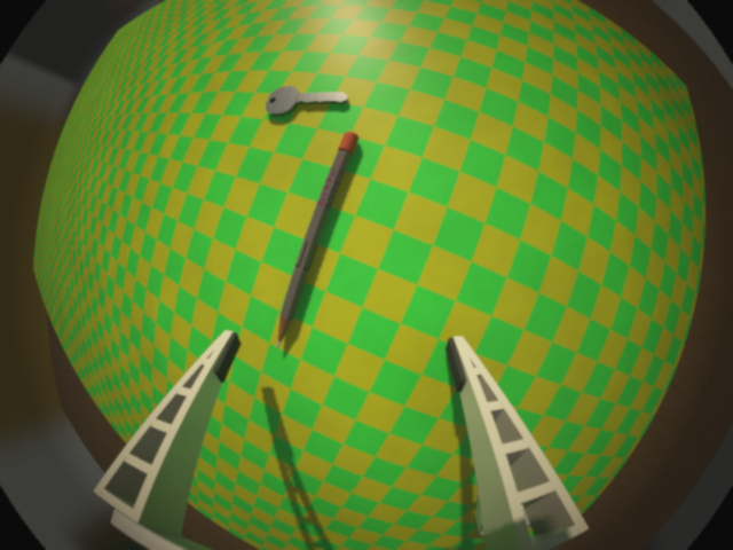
Quick sanity check: is the key closer than 54 millimetres to the end effector tips?
Answer:
Nope
Quick sanity check: is the pencil closer than 20 millimetres to the end effector tips?
Answer:
Nope
Quick sanity check: is the surface at (457, 305) closer than 100 millimetres to the end effector tips?
Answer:
Yep
Quick sanity check: is the surface at (578, 289) closer than 89 millimetres to the end effector tips?
Answer:
Nope
Quick sanity check: is the surface at (312, 264) closer than 20 millimetres to the end effector tips?
Answer:
Nope
